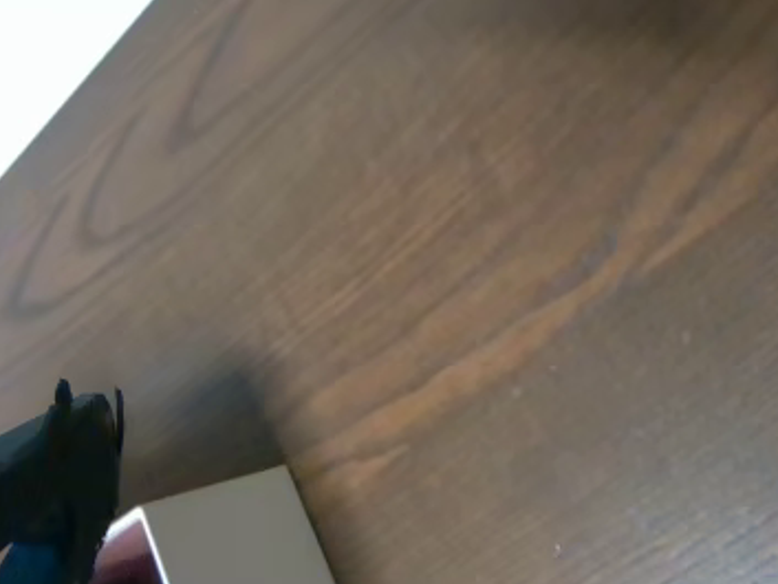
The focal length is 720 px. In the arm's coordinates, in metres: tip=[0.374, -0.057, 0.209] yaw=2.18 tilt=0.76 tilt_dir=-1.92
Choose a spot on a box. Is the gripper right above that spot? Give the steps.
Box: at (212, 541)
Going straight down, the gripper lands at: (735, 369)
Offset right in the image ~ -0.212 m
Offset up in the image ~ -0.079 m
Image right, in the arm's axes = (cos(yaw), sin(yaw)) = (cos(2.18), sin(2.18)) = (-0.572, 0.820)
Image up, in the arm's axes = (-sin(yaw), cos(yaw)) = (-0.820, -0.572)
Move = offset right * image right + offset up * image up = -0.212 * (-0.572, 0.820) + (-0.079) * (-0.820, -0.572) = (0.186, -0.129) m
New position = tip + move = (0.374, -0.057) + (0.186, -0.129) = (0.560, -0.186) m
Distance to move = sqrt(0.186**2 + (-0.129)**2) = 0.226 m
Lined up (within 0.02 m)? 0.226 >= 0.02, so no
